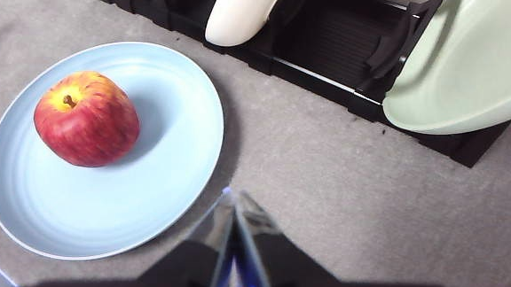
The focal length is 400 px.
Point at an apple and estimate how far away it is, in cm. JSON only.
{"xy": [84, 118], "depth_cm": 28.7}
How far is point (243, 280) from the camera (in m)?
0.104
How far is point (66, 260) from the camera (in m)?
0.308
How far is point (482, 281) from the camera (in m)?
0.264
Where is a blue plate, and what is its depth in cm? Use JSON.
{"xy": [65, 211], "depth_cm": 32.2}
